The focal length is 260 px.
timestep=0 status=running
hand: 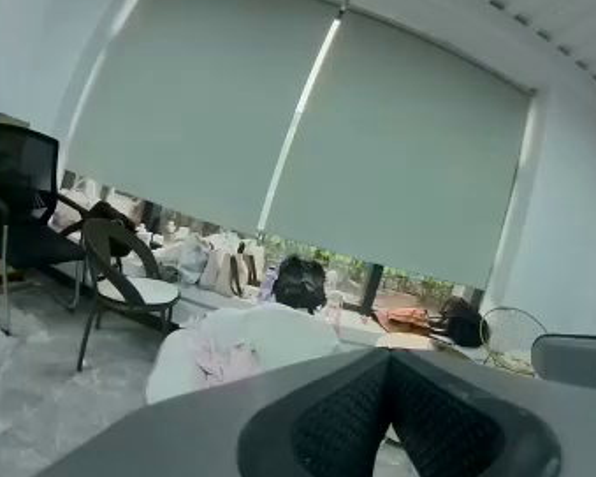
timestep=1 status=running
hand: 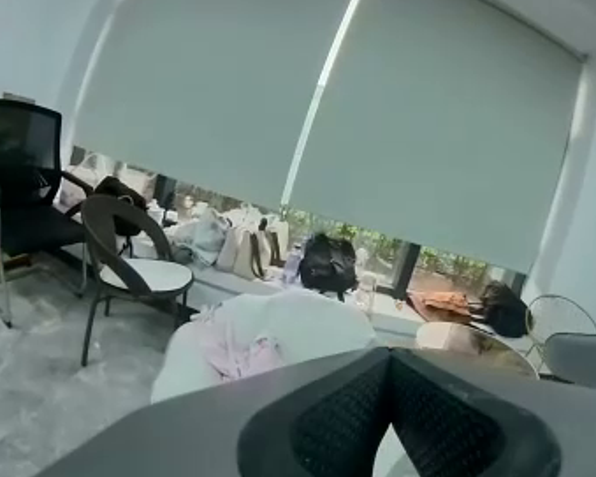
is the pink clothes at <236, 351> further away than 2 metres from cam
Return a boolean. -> False
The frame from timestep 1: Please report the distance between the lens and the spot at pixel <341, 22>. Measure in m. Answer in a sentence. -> The depth is 1.30 metres.
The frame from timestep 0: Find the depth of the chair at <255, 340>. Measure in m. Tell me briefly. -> Around 1.25 metres.
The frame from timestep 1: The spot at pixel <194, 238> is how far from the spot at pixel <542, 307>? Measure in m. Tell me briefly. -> Approximately 2.10 metres.
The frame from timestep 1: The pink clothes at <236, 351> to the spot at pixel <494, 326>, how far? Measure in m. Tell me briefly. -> roughly 1.46 metres
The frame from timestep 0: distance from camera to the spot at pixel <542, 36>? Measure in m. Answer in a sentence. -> I'd say 1.14 metres.
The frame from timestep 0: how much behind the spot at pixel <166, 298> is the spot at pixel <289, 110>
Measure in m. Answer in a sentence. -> It's 0.37 metres deeper.
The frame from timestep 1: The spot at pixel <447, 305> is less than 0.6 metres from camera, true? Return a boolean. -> False
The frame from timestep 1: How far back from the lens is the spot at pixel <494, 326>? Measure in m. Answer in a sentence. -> That's 1.30 metres.
